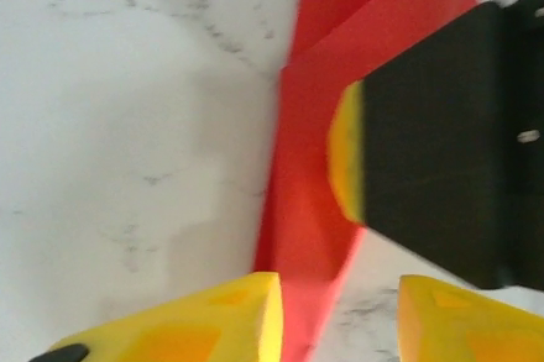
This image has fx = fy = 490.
the red paper at (x=366, y=5) from gripper fingertips: 11.8 centimeters
